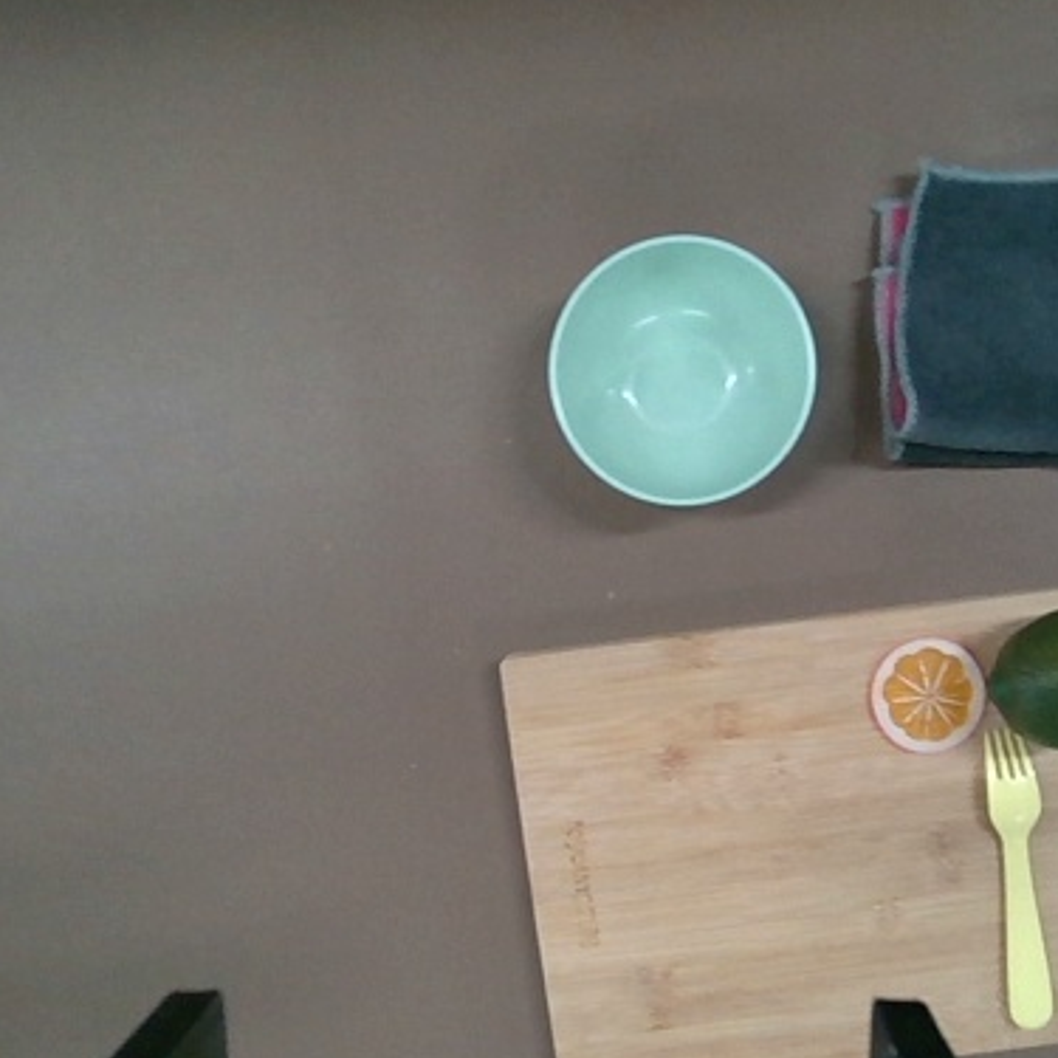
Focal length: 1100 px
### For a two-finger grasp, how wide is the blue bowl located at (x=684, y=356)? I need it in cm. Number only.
12.1

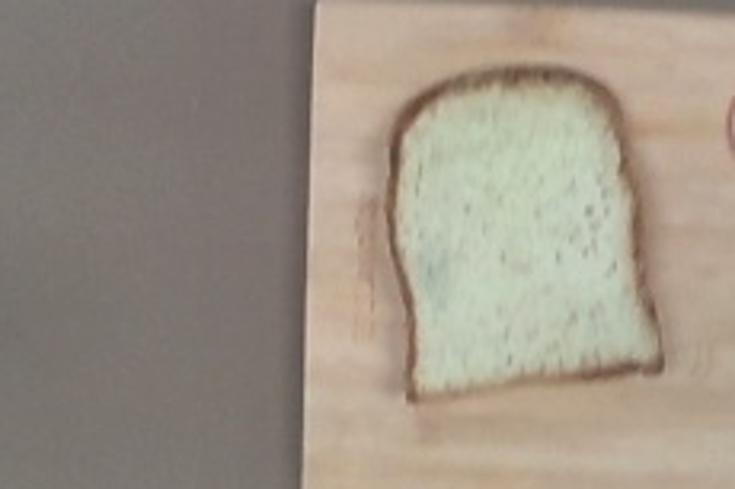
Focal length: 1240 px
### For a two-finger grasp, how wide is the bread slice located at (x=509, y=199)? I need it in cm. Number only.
11.0

